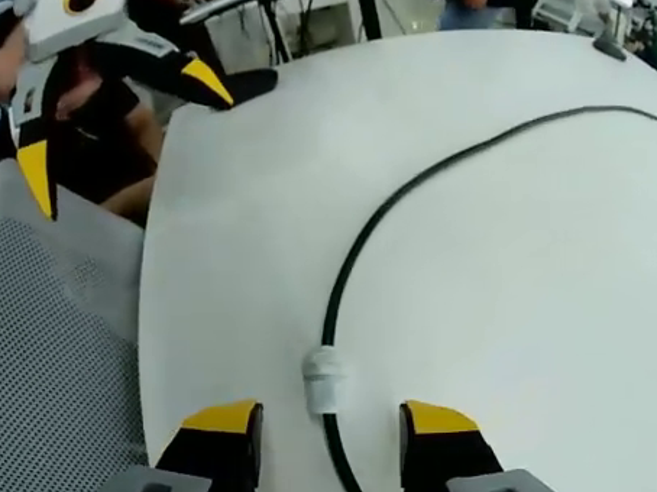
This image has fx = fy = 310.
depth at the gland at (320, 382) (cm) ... 14.3
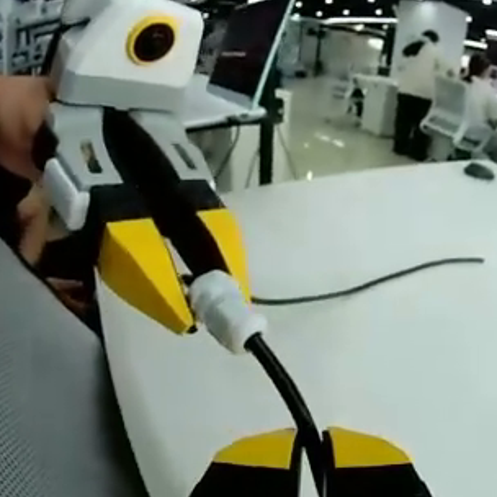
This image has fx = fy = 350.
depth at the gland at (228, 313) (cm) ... 11.7
